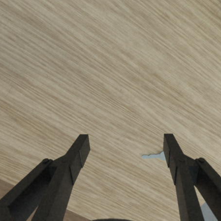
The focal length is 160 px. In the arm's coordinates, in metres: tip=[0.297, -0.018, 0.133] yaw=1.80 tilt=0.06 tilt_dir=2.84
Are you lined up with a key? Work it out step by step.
Key: at (155, 156)
Spot straight below the gripper: (127, 109)
Error right in the picture: about 0.047 m
Error up in the picture: about -0.089 m
Picture right, in the arm's axes = (cos(yaw), sin(yaw)) = (cos(1.80), sin(1.80)) = (-0.227, 0.974)
Picture up, in the arm's axes = (-sin(yaw), cos(yaw)) = (-0.974, -0.227)
Move = error right * picture right + error up * picture up = 0.047 * (-0.227, 0.974) + (-0.089) * (-0.974, -0.227) = (0.076, 0.066) m
Target = tip + move = (0.297, -0.018) + (0.076, 0.066) = (0.373, 0.048) m
Length of the move = sqrt(0.076^2 + 0.066^2) = 0.101 m
Lined up (within 0.02 m)? 0.101 >= 0.02, so no
